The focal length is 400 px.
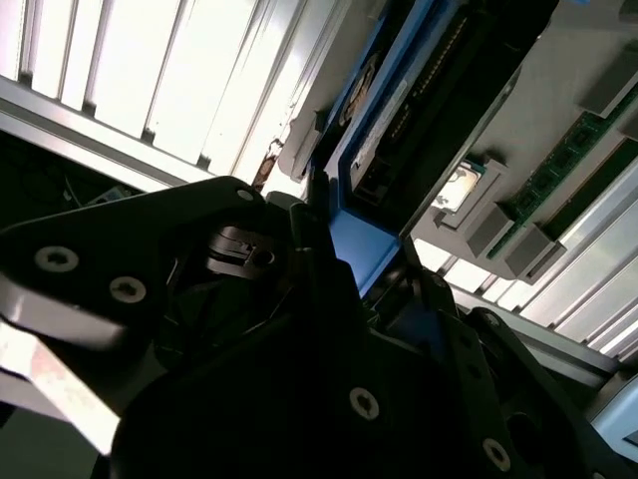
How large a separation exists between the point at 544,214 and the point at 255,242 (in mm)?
247

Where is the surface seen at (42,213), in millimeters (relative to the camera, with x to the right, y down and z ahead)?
(-851, -76, 1205)

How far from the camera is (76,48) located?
0.236m

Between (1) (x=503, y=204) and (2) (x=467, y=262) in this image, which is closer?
(1) (x=503, y=204)

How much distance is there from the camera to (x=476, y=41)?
0.100 metres

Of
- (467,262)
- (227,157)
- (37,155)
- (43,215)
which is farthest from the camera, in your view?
(43,215)

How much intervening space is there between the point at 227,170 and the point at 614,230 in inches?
11.33

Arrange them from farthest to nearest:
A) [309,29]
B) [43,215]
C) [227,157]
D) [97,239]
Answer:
[43,215] → [227,157] → [309,29] → [97,239]

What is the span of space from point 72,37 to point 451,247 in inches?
11.14

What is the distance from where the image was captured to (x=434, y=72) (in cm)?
10.5

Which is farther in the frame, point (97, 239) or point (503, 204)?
point (503, 204)

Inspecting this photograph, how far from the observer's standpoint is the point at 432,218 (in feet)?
0.909

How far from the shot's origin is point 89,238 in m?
0.073

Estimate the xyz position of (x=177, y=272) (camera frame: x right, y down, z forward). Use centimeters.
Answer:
(-3.3, 0.8, 9.2)

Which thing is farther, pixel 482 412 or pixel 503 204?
pixel 503 204

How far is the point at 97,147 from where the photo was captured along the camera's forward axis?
0.268 metres

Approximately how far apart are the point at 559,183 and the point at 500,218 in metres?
0.040

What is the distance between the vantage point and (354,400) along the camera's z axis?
64 mm

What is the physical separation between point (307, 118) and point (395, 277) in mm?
151

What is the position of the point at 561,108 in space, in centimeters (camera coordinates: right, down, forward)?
(15.2, -8.0, 24.3)

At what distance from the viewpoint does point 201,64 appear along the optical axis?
240 millimetres

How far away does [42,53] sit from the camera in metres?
0.238

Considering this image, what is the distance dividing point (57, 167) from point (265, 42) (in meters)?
1.161
